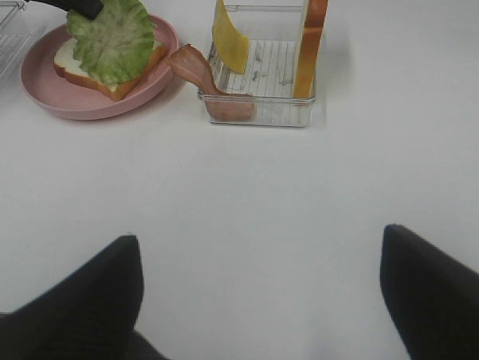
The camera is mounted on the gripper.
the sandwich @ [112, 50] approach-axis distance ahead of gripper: 41 cm
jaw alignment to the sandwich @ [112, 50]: Left by 17 cm, up by 1 cm
